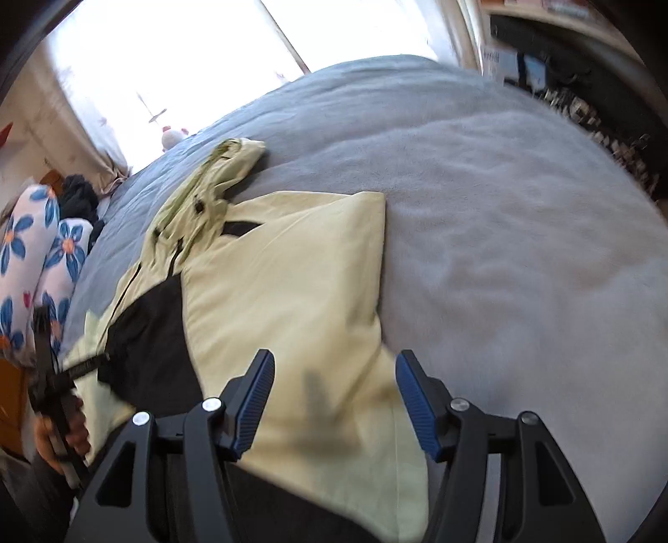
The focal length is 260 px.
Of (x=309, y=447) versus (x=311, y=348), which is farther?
(x=311, y=348)

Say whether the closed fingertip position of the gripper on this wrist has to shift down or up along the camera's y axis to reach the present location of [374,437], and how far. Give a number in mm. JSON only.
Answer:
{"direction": "down", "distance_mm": 60}

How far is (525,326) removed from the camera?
0.502 ft

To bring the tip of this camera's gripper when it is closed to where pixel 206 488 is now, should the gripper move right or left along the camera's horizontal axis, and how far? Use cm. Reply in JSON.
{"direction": "left", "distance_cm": 3.0}

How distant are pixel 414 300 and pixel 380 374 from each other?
68 mm

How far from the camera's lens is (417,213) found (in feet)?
0.800

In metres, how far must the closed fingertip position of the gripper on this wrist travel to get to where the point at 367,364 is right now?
0.046

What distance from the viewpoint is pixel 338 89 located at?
52.3 centimetres

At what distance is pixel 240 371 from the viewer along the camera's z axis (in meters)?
0.203

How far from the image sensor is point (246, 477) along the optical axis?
14.9cm

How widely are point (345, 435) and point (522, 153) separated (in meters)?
0.385

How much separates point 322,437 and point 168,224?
0.443 metres

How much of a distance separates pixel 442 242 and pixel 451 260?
0.074 feet

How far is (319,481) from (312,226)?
234 millimetres

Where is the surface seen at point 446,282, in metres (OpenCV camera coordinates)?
(0.092, -0.004, 0.197)

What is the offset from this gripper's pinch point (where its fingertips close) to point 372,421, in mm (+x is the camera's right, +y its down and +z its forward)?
(23, 51, 21)

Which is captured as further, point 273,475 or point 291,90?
point 291,90

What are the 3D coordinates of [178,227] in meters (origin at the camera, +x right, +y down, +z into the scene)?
(-0.269, -0.103, 0.372)

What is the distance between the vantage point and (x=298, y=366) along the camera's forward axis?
183 millimetres

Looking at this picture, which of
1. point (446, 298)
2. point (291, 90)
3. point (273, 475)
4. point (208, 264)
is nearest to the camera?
point (273, 475)

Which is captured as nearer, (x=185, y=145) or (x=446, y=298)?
(x=446, y=298)

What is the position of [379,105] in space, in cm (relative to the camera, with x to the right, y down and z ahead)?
(8.8, -35.7, 40.4)

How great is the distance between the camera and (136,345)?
26.2 cm

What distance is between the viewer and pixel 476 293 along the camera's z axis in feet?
0.599

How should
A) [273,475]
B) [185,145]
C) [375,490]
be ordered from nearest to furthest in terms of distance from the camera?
1. [375,490]
2. [273,475]
3. [185,145]

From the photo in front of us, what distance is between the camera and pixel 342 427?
0.153m

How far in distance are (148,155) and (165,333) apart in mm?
1324
